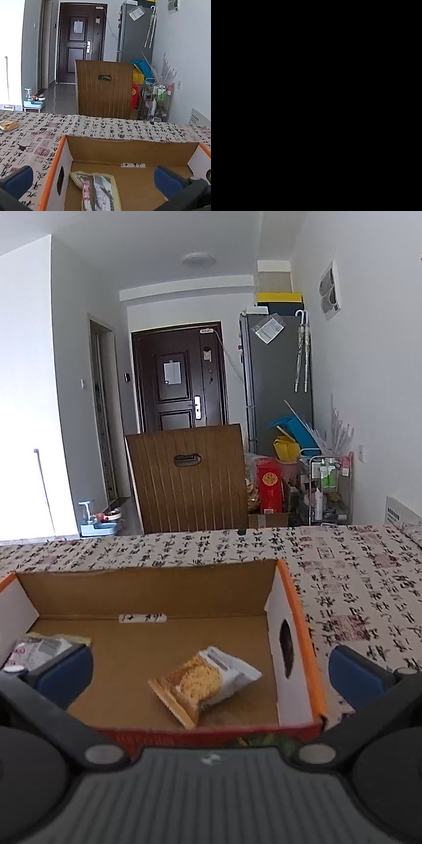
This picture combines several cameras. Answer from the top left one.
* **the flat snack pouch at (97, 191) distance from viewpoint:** 302 mm
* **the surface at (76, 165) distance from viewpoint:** 400 mm
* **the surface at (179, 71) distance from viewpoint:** 1915 mm
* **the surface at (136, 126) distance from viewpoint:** 652 mm
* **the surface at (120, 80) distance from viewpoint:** 1238 mm
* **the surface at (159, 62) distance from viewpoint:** 2611 mm
